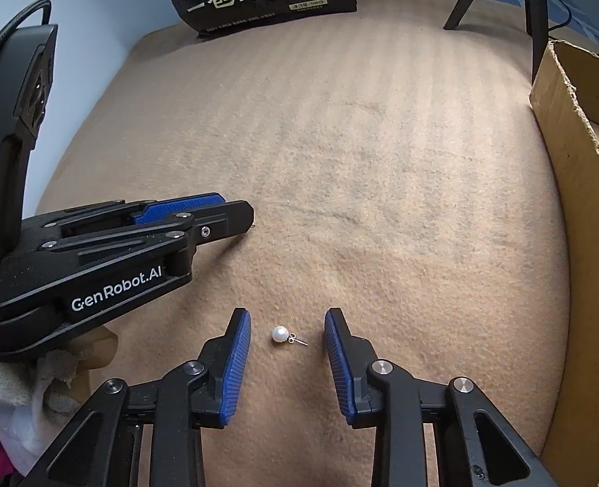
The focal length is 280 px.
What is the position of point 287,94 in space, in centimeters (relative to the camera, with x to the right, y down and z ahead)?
(-0.9, -12.2, 20.3)

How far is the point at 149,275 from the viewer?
0.267ft

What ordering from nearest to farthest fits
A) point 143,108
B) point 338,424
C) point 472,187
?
point 338,424 < point 472,187 < point 143,108

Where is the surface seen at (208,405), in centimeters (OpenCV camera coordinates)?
(-2.4, 4.3, 6.2)

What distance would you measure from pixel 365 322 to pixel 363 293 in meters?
0.01

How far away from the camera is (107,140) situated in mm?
282

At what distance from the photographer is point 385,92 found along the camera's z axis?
0.577ft

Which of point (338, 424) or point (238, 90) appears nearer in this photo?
point (338, 424)

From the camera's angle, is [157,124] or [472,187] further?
[157,124]

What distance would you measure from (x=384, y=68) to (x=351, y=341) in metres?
0.21

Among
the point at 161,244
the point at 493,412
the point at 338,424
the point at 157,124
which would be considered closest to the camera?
the point at 493,412

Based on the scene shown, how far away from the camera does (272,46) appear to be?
24.4cm

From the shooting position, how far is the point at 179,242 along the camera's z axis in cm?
9.0

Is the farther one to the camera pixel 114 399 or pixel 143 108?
pixel 143 108

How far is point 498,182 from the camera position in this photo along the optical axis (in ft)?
0.42

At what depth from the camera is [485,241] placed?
0.12 m

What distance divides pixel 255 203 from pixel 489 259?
142 millimetres

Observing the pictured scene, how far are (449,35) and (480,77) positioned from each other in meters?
0.08

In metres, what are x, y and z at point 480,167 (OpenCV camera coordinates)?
(0.110, -0.046, 0.136)

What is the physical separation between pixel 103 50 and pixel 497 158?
0.64 m

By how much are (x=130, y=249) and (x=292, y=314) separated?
88 mm

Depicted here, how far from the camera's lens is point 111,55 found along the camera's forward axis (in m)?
0.36

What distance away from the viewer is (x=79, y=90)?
33.0 cm
